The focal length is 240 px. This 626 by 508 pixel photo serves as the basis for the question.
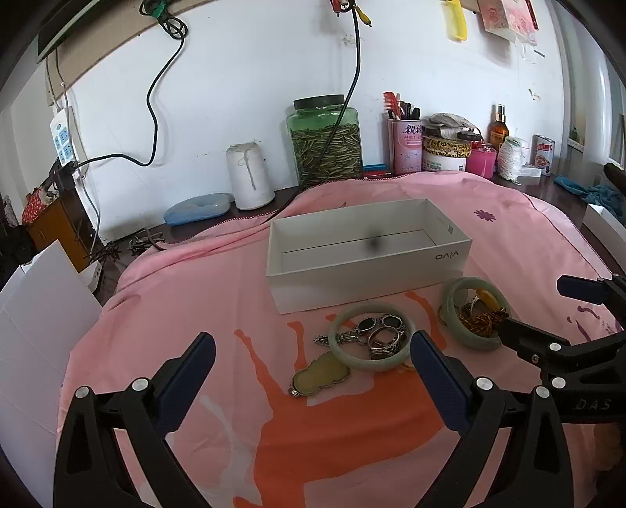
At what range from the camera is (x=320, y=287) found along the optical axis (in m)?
0.198

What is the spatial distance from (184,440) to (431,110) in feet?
2.081

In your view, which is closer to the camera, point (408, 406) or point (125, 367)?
point (408, 406)

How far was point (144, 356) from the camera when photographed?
0.623 ft

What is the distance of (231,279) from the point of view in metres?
0.263

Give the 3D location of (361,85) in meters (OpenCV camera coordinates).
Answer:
(0.090, -0.341, 0.354)

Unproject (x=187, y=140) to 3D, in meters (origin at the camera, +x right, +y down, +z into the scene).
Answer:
(-0.241, -0.241, 0.370)

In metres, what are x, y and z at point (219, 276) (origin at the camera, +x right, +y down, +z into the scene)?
(-0.112, 0.012, 0.270)

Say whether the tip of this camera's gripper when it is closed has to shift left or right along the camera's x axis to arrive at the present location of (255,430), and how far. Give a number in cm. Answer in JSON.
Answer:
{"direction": "left", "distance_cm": 4.0}

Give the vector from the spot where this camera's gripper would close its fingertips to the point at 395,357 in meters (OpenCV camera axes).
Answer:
(0.058, 0.030, 0.025)

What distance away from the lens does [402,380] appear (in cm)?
14.9

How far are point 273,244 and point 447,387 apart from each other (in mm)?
195

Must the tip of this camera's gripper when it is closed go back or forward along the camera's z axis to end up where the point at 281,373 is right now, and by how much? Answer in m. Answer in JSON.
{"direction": "forward", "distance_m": 0.038}

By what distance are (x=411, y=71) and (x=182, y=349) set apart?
1.916 ft

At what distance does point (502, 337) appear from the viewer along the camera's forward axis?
0.111 meters

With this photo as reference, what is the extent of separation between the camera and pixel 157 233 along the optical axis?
41.8cm

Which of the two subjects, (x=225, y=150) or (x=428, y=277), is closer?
(x=428, y=277)

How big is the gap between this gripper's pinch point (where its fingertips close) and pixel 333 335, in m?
0.057

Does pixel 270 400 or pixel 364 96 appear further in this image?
pixel 364 96

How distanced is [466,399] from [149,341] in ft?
0.894

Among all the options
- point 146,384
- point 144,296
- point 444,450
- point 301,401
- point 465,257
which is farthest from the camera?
point 144,296

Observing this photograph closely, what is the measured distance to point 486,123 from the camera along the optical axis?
401 mm

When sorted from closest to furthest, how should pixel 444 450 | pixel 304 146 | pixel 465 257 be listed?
pixel 444 450, pixel 465 257, pixel 304 146

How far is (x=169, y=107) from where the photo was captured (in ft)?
1.043

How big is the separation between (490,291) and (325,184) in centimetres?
27.8

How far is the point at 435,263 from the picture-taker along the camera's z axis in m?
0.195

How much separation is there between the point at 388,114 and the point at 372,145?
8.0 centimetres
